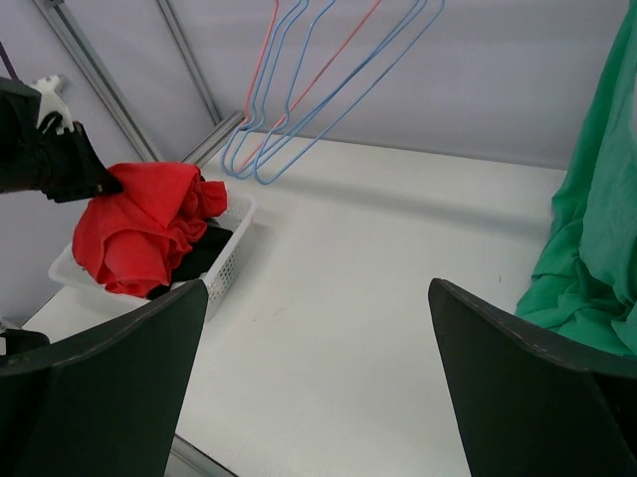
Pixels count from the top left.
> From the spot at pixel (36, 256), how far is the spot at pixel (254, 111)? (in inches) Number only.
24.2
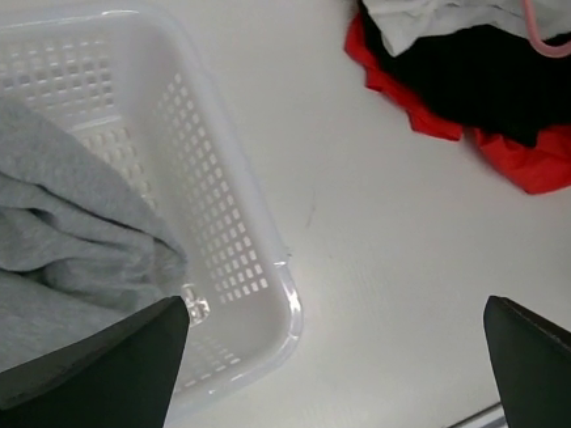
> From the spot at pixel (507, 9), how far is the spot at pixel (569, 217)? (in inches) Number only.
10.3
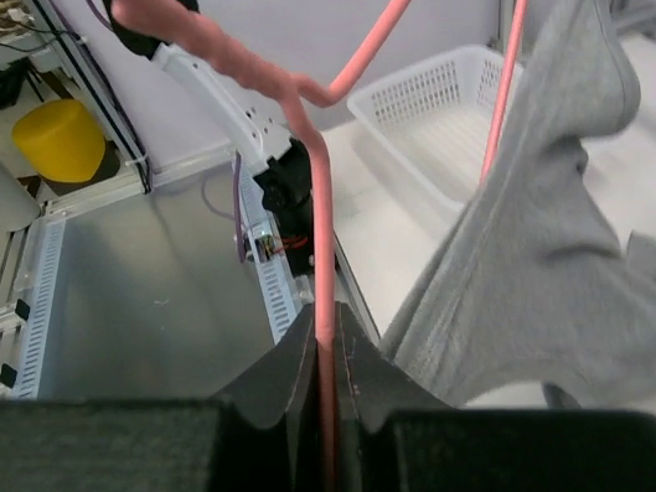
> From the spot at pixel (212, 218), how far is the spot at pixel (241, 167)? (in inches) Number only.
5.1
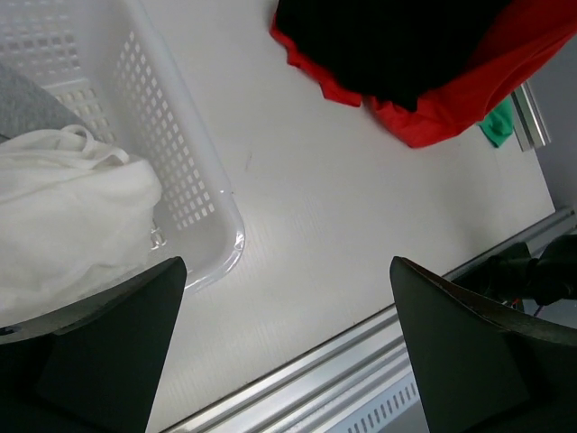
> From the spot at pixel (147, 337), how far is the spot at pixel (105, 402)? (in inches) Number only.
1.0
